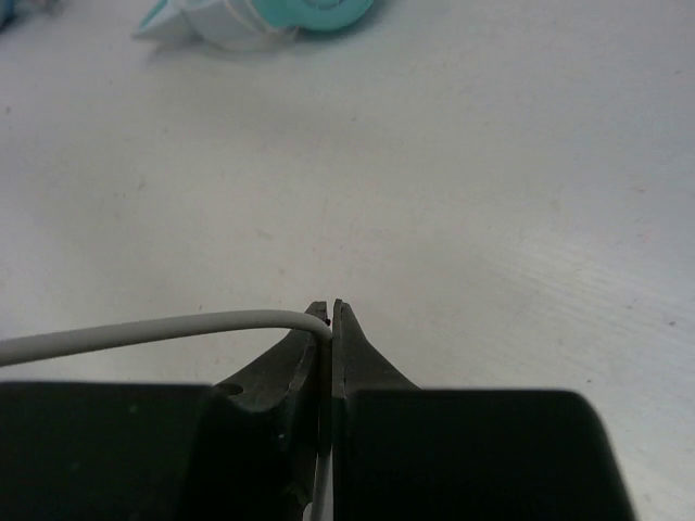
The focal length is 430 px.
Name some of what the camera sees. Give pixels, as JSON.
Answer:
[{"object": "thin grey cable", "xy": [152, 329]}]

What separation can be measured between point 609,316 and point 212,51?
0.994 ft

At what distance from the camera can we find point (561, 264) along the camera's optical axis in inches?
6.80

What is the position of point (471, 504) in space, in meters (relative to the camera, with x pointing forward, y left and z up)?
(0.029, -0.008, -0.016)

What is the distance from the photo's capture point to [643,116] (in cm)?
19.1

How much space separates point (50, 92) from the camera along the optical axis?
349mm

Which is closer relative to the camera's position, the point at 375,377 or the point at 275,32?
the point at 375,377

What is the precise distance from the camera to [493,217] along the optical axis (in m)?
0.19

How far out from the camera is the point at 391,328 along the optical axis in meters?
0.18

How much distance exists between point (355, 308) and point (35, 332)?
18.7 centimetres

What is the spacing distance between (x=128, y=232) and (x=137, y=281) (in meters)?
0.04

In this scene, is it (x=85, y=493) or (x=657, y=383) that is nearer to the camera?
(x=85, y=493)

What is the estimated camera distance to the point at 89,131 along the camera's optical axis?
1.011 feet

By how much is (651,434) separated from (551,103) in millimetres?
152

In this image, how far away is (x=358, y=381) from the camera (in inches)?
3.03

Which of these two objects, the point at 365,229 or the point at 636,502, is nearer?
the point at 636,502

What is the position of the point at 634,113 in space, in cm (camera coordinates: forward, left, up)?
(19.2, -13.1, 7.0)

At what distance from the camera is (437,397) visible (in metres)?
0.03
